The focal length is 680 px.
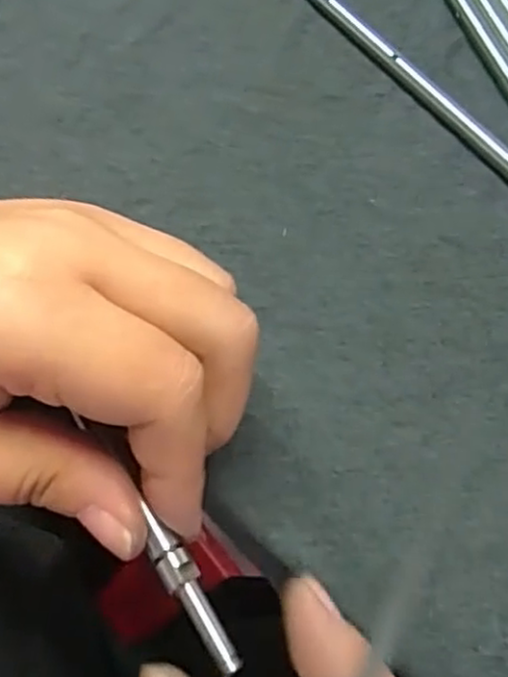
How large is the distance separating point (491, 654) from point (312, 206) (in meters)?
0.14

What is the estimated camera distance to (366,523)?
18.8 centimetres

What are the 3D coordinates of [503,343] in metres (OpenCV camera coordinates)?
(0.076, 0.001, 0.206)

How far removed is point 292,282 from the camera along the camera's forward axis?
0.22 metres

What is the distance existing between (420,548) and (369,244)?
92 mm

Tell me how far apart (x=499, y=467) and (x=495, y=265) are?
0.06 m

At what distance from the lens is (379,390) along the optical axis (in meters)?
0.20

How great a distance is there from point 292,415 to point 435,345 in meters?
0.05

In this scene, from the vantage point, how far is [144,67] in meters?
0.25

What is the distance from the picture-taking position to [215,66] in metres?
0.25

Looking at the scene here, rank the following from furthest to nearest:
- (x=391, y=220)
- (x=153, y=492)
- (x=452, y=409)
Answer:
1. (x=391, y=220)
2. (x=452, y=409)
3. (x=153, y=492)

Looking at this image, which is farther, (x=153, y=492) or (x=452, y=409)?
(x=452, y=409)

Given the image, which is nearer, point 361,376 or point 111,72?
point 361,376

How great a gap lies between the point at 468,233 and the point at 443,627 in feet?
0.38

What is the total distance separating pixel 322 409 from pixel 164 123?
0.12 m

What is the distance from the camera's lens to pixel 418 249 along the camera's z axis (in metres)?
0.22

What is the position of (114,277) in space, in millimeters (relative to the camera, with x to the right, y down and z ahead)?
(-29, -13, 145)

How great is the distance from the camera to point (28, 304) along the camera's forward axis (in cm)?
13.1

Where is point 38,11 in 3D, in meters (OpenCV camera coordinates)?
(-0.086, -0.130, 0.261)

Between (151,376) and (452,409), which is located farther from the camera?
(452,409)

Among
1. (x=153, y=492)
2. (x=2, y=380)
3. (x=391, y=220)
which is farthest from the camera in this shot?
(x=391, y=220)

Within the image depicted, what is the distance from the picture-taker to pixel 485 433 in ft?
0.65

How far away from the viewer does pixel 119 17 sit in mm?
260
